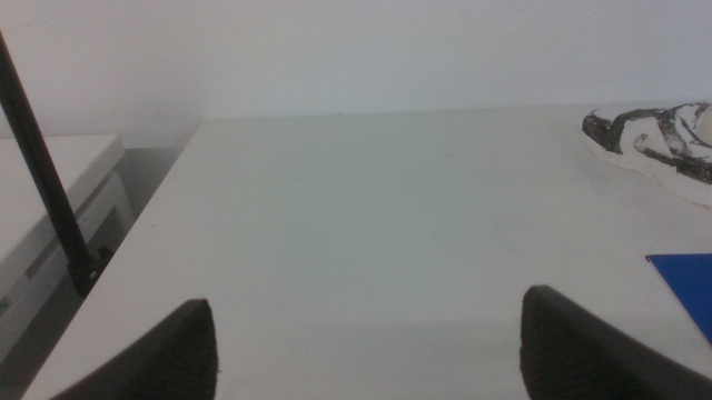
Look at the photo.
Operator: What forward distance along the gripper's axis separates the fingertips from the shoe seen at (649, 142)?
Robot: 33.3 cm
Operator: Does the shoe seen at (649, 142) appear on the left or right relative to the tool tip?
Robot: right
